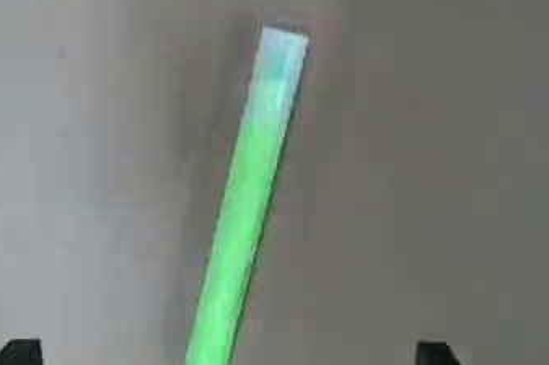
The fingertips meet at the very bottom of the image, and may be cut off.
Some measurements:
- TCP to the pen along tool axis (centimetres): 6.3
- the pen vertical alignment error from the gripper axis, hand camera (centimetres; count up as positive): 2.1
